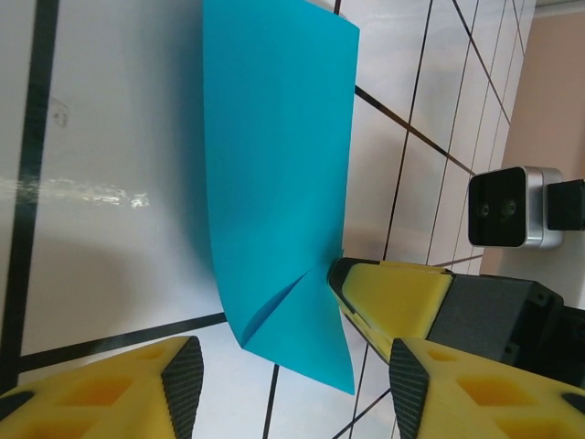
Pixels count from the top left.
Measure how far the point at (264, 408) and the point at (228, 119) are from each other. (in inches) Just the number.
4.9
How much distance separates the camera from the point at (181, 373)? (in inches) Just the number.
3.2
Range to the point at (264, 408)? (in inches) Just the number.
6.3
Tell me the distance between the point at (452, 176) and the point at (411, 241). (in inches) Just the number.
4.0
